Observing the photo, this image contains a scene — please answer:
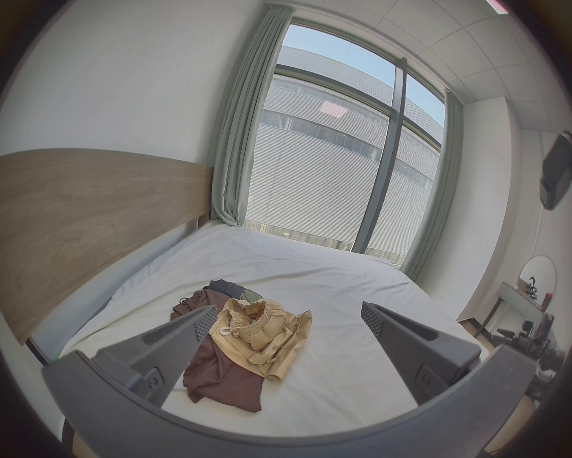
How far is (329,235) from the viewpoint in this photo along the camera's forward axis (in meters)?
1.655

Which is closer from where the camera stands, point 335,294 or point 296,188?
point 335,294

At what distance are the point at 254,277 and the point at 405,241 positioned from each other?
1.888 m

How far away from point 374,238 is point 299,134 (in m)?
1.358

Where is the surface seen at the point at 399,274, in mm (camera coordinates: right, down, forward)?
(1123, 443, 1276)

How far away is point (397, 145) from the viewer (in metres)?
1.282

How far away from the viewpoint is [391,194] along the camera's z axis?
1.468m

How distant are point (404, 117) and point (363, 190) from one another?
3.375ft

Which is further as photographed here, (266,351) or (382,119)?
(382,119)

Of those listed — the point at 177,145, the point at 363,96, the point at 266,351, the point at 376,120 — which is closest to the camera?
the point at 266,351

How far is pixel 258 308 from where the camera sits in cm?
44.8

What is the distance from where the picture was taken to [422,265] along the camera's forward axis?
155.7 cm

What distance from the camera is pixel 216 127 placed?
1.063m

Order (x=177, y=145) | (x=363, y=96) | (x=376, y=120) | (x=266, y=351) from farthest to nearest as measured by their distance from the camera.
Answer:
(x=376, y=120) > (x=363, y=96) > (x=177, y=145) > (x=266, y=351)

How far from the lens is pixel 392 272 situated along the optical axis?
4.172ft

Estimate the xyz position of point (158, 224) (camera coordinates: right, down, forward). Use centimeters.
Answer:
(-64.1, -2.3, 63.8)

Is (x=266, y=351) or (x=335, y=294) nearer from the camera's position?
(x=266, y=351)

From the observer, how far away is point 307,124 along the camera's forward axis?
1292 mm

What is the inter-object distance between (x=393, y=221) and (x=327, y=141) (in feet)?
3.781

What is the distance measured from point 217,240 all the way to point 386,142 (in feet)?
6.351

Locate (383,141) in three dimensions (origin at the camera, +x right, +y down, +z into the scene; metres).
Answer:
(1.089, -0.981, 1.403)

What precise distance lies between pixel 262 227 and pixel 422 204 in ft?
6.430

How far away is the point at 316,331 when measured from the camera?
20.38 inches
